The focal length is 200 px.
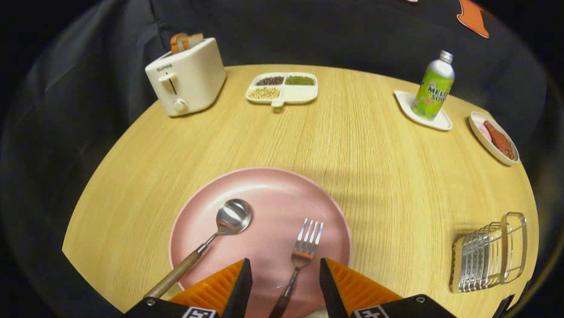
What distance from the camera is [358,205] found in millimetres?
234

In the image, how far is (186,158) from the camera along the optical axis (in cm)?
31.8

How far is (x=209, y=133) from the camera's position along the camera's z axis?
1.173 feet

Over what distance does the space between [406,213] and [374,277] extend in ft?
0.349

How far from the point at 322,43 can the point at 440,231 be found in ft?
2.199

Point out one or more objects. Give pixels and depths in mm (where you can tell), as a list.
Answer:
- fork (289, 277): 175 mm
- wire cutlery holder (490, 253)
- spoon (209, 240): 196 mm

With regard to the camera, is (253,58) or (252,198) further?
(253,58)

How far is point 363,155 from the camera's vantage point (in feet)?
0.952

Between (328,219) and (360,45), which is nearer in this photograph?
(328,219)

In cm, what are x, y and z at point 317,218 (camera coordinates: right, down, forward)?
(4.1, 7.8, 21.8)

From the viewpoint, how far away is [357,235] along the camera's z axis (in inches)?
8.13

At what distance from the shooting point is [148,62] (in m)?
0.632

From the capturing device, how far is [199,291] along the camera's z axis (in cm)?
8.3

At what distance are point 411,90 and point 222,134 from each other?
50.3 centimetres

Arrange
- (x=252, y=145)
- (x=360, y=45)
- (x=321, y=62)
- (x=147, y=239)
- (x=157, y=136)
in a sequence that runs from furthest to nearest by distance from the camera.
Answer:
(x=321, y=62)
(x=360, y=45)
(x=157, y=136)
(x=252, y=145)
(x=147, y=239)

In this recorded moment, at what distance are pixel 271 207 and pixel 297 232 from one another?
48 mm

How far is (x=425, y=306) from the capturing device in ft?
0.153

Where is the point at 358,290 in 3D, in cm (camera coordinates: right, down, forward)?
(4.4, 8.4, 8.3)
